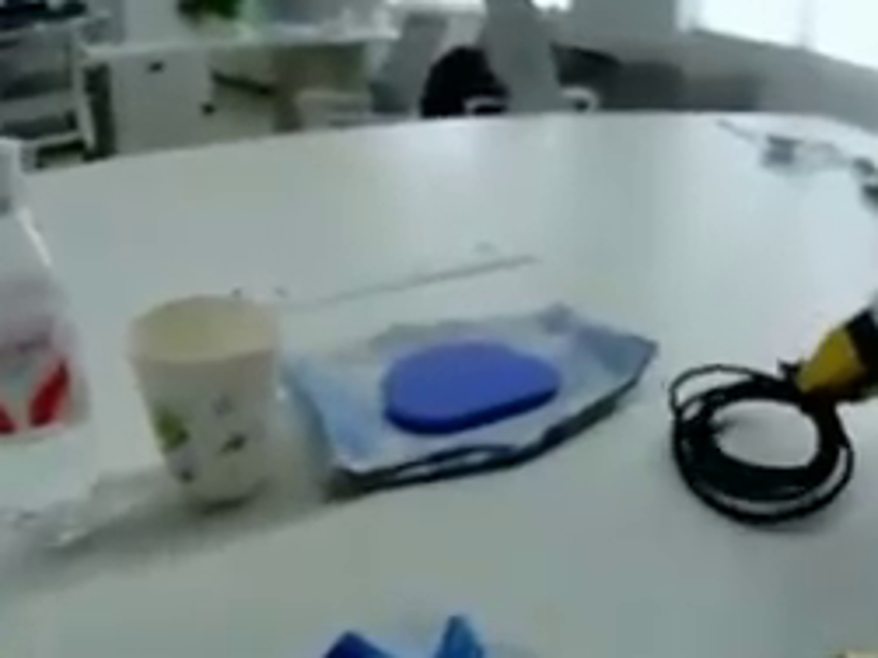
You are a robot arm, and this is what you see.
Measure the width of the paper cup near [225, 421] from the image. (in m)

0.057m

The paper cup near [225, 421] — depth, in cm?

31.5cm

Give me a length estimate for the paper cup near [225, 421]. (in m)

0.097m

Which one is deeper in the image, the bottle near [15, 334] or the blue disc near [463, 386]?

the blue disc

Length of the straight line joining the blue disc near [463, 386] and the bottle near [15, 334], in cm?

24.4cm

